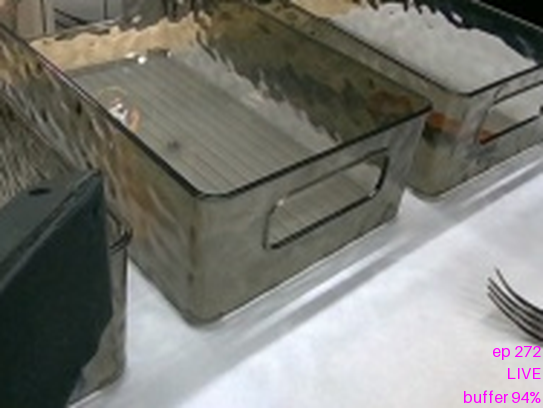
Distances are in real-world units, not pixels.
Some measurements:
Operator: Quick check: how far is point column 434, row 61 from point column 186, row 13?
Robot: Approximately 0.214 m.
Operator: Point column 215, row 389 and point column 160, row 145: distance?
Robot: They're about 0.181 m apart.
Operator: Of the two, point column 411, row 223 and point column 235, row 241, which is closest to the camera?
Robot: That would be point column 235, row 241.
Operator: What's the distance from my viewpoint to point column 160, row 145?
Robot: Point column 160, row 145 sits about 0.401 m away.
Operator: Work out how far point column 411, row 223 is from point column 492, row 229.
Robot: Around 0.051 m, point to point.
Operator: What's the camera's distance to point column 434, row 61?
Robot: The depth is 0.526 m.
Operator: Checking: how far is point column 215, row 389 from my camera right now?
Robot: The camera is 0.269 m from point column 215, row 389.
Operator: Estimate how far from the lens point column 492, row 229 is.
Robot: 0.375 m, roughly.
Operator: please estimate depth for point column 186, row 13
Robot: It's about 0.475 m away.
